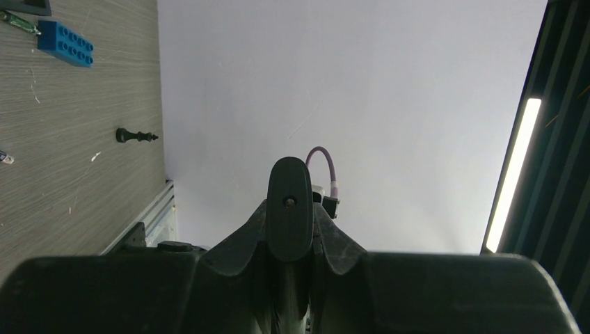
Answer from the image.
Q: Tell me if the surface at [528, 116] is farther away than the surface at [183, 65]. (yes/no)
A: yes
Q: hey which is further back, the surface at [371, 274] or the surface at [277, 150]
A: the surface at [277, 150]
Q: What's the distance from my viewpoint to the surface at [451, 173]?
A: approximately 84.5 centimeters
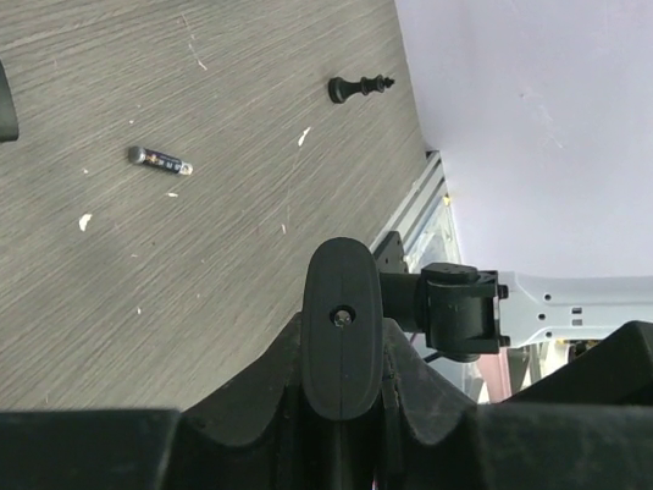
Q: Tell me if the surface at [325, 149] is farther away than the surface at [300, 450]. (yes/no)
A: yes
Q: hey which is further back, the surface at [479, 69] or the surface at [238, 277]
A: the surface at [479, 69]
Q: What's the distance from my viewpoint to the surface at [99, 325]?
A: approximately 29.8 centimeters
